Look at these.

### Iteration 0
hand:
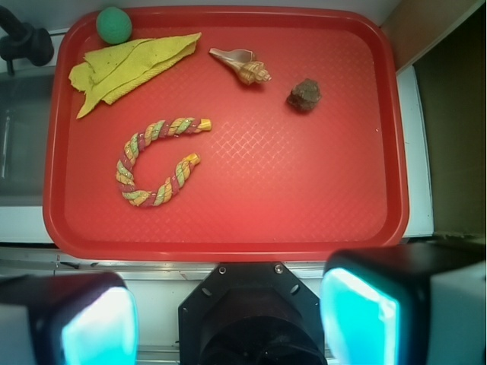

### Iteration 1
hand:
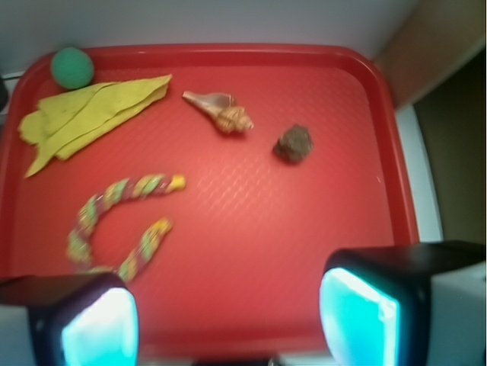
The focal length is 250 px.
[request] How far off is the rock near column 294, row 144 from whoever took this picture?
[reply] About 25.9 cm.
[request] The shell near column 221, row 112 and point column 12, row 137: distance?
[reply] About 23.3 cm.
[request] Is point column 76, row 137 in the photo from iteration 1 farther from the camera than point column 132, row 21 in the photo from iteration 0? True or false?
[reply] False.
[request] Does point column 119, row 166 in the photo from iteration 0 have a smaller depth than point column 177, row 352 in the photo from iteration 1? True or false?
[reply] False.
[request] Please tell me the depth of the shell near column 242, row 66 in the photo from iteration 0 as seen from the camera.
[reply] About 30.3 cm.
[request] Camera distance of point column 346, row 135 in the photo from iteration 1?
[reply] About 28.2 cm.
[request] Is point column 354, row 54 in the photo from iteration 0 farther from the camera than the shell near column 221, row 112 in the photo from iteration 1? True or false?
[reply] True.
